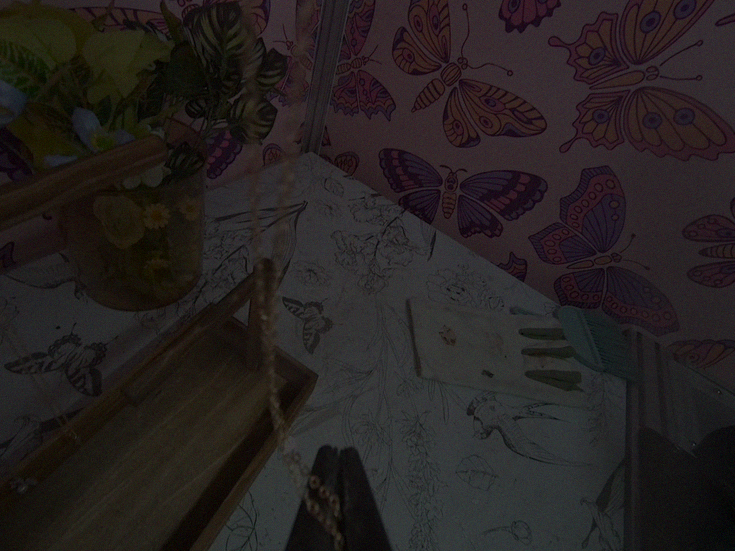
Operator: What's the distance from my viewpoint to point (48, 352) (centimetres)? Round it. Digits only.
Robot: 34
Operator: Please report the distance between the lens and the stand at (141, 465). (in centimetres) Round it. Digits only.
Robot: 30
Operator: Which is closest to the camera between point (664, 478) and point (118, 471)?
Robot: point (118, 471)
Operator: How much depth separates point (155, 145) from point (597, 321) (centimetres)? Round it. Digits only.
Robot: 43
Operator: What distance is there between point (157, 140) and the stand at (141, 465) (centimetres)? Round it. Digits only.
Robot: 27
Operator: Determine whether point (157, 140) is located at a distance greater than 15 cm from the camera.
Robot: yes
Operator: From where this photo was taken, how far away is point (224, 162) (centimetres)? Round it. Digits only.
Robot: 63
